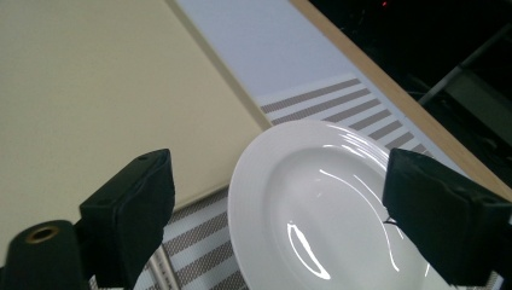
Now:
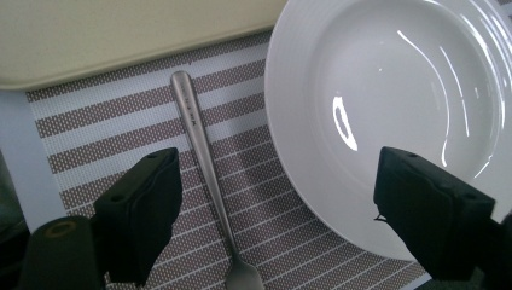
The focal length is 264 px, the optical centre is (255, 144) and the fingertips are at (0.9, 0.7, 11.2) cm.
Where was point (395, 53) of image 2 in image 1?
[324, 183]
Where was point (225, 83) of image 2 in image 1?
[194, 241]
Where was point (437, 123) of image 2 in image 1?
[377, 233]
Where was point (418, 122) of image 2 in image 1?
[362, 235]
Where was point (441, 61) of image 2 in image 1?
[358, 184]
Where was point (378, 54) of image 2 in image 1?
[312, 187]
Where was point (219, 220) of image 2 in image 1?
out of view
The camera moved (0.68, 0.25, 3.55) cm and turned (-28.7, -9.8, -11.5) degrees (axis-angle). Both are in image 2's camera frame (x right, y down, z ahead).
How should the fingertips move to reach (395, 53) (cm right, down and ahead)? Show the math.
Same point in image 1: (324, 183)
Lens distortion: small, but the shift is too small to rely on once the turn is undone
Depth by eye ≈ 20.5 cm
Right of the camera = (x - centre x) · depth / focal length = (395 - 255) · 20.5 / 264 = 10.9 cm
Down from the camera = (y - centre y) · depth / focal length = (53 - 144) · 20.5 / 264 = -7.1 cm
Offset = (right, down, depth) - fingertips = (10.9, -7.1, 20.5) - (0.9, 0.7, 11.2) = (10.0, -7.8, 9.3) cm
Between the fingers? no
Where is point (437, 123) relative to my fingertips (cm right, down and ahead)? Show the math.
Same point in image 1: (377, 233)
Lens distortion: small, but the shift is too small to rely on once the turn is undone
Depth by eye ≈ 20.6 cm
Right of the camera ≈ 14.4 cm
Down from the camera ≈ -1.7 cm
Offset = (right, down, depth) - fingertips = (14.4, -1.7, 20.6) - (0.9, 0.7, 11.2) = (13.5, -2.4, 9.4) cm
Between the fingers? no
